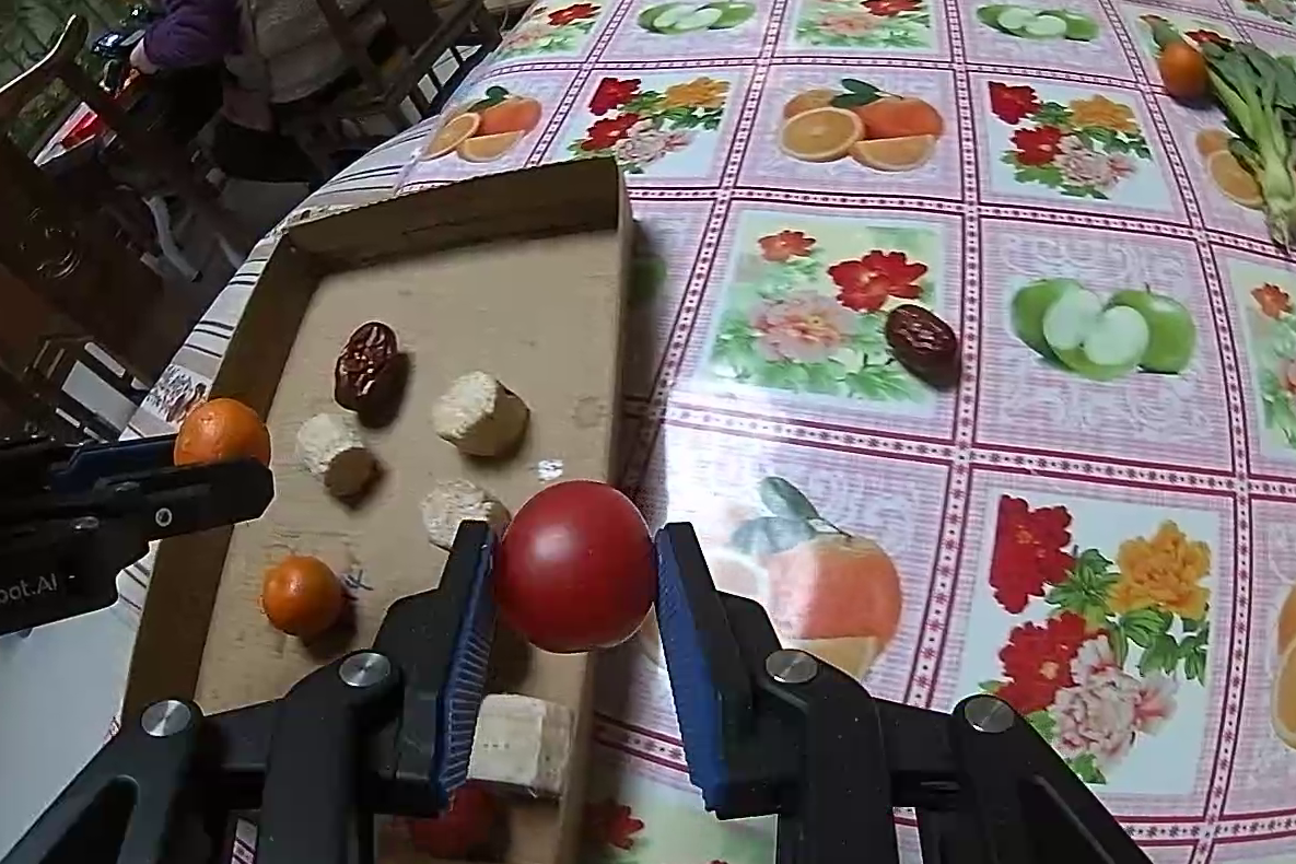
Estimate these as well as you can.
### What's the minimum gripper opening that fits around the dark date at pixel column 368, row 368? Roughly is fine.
4 cm.

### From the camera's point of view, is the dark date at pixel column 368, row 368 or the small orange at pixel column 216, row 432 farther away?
The dark date.

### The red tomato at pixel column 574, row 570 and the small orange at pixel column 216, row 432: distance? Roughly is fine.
13 cm.

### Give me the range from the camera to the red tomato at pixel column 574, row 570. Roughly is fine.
11 cm.

